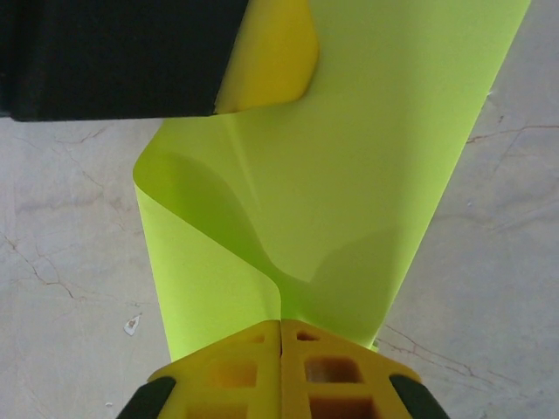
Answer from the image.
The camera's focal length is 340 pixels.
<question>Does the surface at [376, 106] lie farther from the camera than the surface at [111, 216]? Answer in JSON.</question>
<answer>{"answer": false}</answer>
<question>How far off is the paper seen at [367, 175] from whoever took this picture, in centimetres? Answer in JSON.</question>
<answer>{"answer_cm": 9.0}</answer>
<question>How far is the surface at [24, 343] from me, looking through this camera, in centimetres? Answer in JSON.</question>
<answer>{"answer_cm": 16.3}</answer>
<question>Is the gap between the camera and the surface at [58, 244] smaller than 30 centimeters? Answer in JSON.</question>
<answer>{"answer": true}</answer>
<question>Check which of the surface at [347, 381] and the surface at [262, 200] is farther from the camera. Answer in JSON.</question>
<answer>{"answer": "surface at [262, 200]"}</answer>
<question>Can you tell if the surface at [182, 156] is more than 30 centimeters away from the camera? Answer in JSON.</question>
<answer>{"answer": false}</answer>
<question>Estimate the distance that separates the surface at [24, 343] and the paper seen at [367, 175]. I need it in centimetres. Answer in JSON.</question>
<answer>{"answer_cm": 17.8}</answer>
